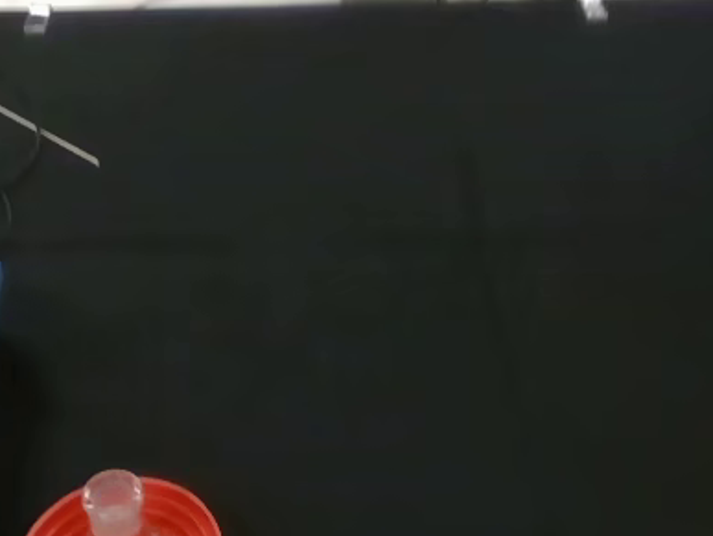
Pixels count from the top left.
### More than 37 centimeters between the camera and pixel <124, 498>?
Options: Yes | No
Yes

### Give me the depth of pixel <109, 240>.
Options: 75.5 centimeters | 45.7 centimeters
75.5 centimeters

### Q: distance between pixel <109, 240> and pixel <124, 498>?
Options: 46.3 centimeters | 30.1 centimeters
30.1 centimeters

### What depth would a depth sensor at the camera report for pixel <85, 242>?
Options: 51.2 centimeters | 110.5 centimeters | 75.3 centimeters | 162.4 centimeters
75.3 centimeters

